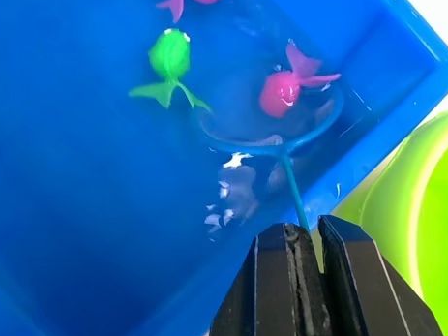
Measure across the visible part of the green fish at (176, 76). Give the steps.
Physical size ≈ 3.3 cm
Edges: (166, 108), (189, 40)
Size in the image = sqrt((189 - 166)^2 + (108 - 40)^2) = 72 px
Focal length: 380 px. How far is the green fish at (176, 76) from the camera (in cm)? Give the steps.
Depth = focal length * physical size / size in the image = 380 * 3.3 / 72 = 17.4 cm
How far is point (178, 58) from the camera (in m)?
0.172
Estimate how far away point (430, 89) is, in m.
0.149
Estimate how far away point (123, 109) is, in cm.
17.5
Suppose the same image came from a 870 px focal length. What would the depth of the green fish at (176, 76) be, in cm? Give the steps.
Depth = focal length * physical size / size in the image = 870 * 3.3 / 72 = 39.9 cm
